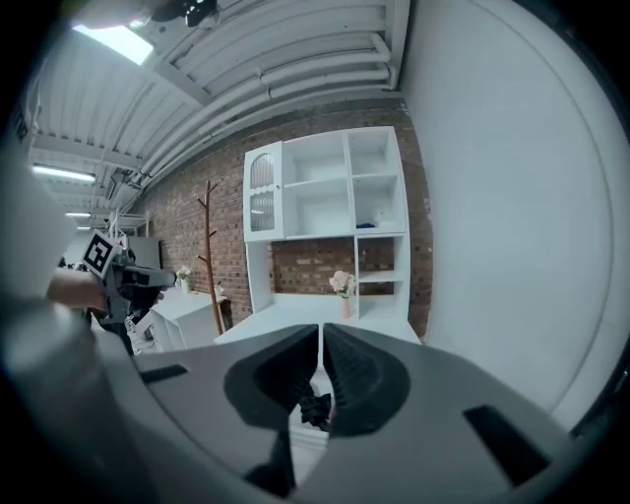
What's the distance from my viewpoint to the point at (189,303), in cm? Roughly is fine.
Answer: 106 cm from the camera.
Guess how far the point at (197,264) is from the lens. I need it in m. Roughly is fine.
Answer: It's 1.46 m away.
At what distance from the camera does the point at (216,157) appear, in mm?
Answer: Roughly 1361 mm from the viewpoint.
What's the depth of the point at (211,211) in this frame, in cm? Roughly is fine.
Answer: The depth is 138 cm.
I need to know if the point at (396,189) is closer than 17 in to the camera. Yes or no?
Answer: no
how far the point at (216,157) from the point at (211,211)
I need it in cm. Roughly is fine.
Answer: ~66 cm
